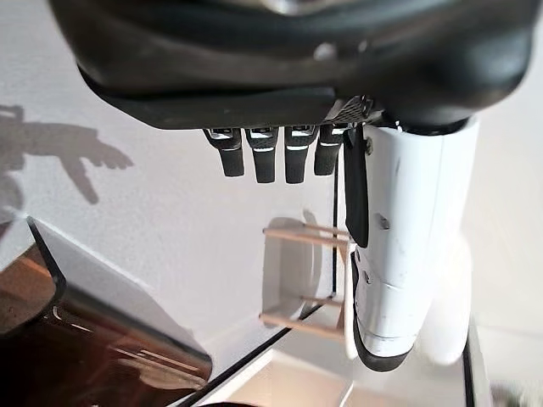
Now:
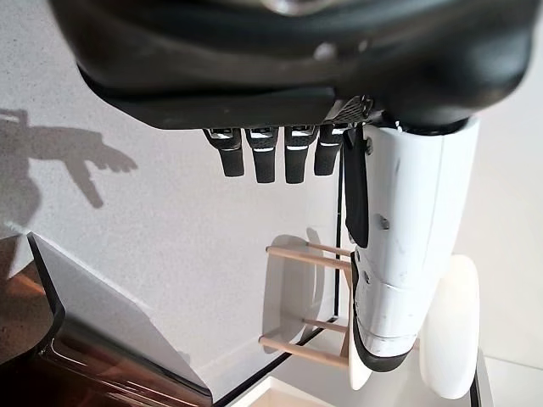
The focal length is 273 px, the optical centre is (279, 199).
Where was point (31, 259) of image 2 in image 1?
[33, 241]
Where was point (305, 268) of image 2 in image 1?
[303, 248]
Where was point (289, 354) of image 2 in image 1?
[289, 329]
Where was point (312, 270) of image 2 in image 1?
[310, 250]
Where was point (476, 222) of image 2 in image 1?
[469, 198]
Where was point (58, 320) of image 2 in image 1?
[60, 288]
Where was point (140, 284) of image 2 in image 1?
[140, 265]
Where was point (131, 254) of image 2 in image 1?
[130, 237]
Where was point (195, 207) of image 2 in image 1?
[190, 190]
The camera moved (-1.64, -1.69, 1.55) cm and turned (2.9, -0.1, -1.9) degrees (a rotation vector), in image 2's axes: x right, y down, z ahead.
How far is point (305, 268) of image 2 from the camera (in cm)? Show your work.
Same point in image 1: (303, 248)
Lens distortion: small
With the camera's turn undone = (303, 248) rotated by (-2.9, 0.1, 1.9) degrees = (302, 263)
Shift in y = 263 - 268 = -5 px, too small to triangulate
Depth ≈ 129.4 cm
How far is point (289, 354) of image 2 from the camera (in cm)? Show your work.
Same point in image 1: (289, 329)
Lens distortion: small
With the camera's turn undone = (289, 329) rotated by (-2.9, 0.1, 1.9) degrees = (285, 347)
Shift in y = 347 - 354 = -7 px, too small to triangulate
Depth ≈ 113.1 cm
